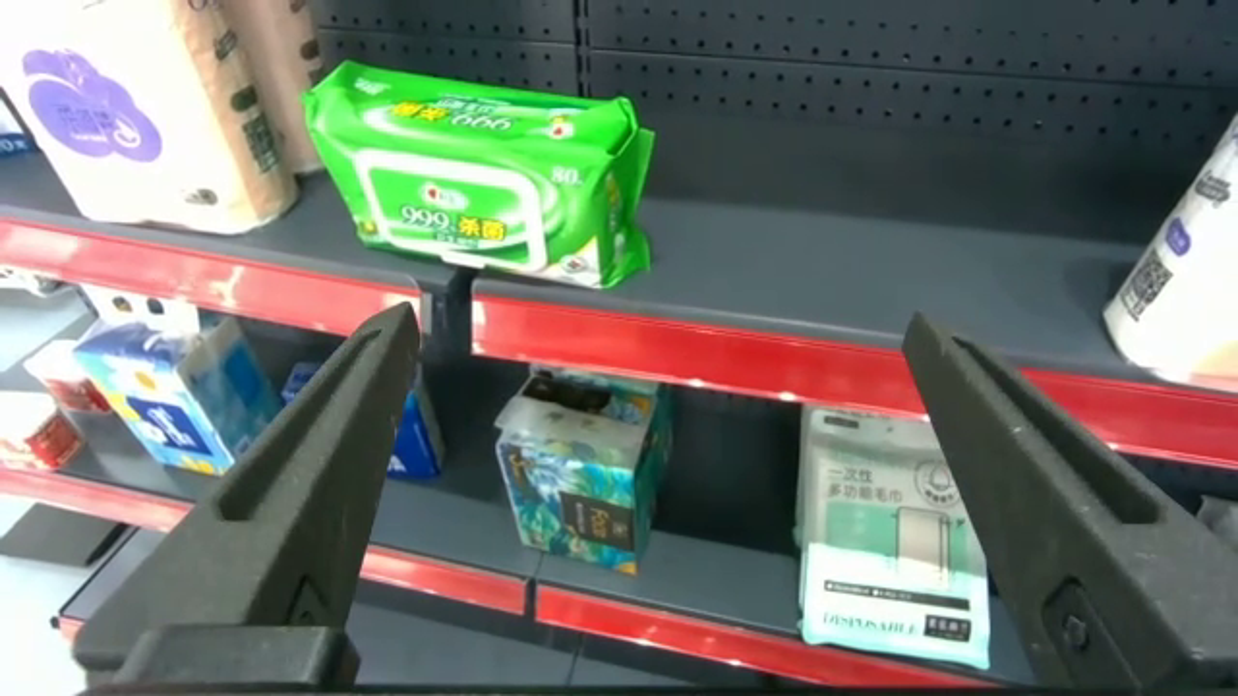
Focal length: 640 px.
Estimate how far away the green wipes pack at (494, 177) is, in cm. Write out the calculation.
Actual size ≈ 19.0 cm
Opposite edges: (320, 155), (639, 197)
Apparent size = √((639 - 320)² + (197 - 155)²) = 322 px
Depth = focal length × actual size / apparent size = 640 × 19.0 / 322 = 37.8 cm
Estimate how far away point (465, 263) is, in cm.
40.5
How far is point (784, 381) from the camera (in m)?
0.38
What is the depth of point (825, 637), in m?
0.61
